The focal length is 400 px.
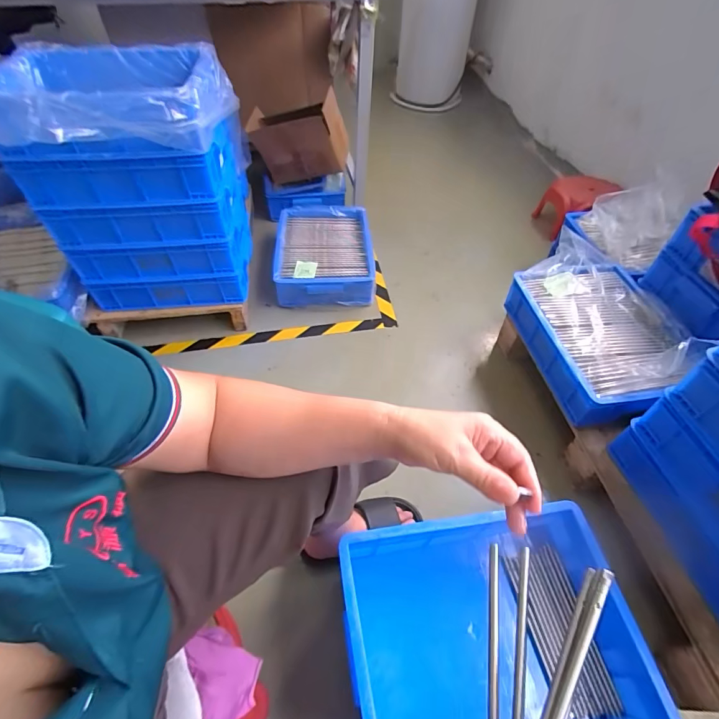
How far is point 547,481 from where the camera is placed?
95.7 centimetres

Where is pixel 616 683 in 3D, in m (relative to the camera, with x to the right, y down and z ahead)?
(0.390, 0.491, 0.601)

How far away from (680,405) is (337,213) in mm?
1206

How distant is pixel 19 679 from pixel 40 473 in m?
0.116

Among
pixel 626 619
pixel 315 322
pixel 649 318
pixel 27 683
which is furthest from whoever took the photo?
pixel 315 322

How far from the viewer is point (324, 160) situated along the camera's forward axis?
4.878 ft

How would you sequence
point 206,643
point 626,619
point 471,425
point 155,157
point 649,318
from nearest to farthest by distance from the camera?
point 471,425
point 206,643
point 626,619
point 155,157
point 649,318

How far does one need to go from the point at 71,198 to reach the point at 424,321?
95.9 cm

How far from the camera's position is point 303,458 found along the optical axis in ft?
1.296

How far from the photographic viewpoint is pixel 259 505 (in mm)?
416

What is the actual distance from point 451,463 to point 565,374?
681 millimetres

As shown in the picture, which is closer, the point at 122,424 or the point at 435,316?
the point at 122,424

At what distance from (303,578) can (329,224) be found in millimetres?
1150

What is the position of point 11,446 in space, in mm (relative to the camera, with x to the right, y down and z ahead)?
(-173, 43, 197)

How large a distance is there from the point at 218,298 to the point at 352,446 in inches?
34.86

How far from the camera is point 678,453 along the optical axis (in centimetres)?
69.2

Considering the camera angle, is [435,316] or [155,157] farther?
[435,316]

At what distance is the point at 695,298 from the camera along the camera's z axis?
0.904 m

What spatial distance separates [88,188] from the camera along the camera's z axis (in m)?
0.855

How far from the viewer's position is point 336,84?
5.717 ft

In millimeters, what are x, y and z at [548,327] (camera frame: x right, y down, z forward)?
(446, -76, 937)

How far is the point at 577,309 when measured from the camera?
973 mm

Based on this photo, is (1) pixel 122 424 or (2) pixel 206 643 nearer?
(1) pixel 122 424
